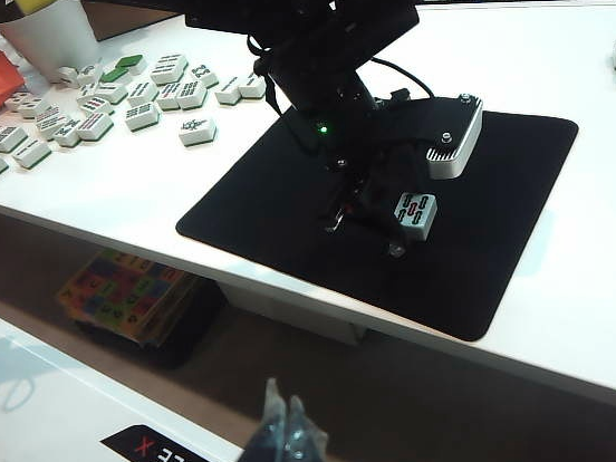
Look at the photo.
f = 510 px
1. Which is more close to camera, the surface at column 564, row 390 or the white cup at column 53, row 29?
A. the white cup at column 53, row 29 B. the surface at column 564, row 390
B
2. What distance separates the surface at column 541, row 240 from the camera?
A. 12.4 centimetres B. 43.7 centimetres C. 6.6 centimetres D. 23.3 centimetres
B
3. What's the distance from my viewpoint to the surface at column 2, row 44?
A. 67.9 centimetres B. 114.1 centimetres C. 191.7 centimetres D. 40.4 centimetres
B
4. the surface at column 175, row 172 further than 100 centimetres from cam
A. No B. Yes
A
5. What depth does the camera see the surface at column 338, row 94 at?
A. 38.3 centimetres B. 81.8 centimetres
A
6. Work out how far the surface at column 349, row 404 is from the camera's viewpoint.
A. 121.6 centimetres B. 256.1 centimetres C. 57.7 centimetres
A
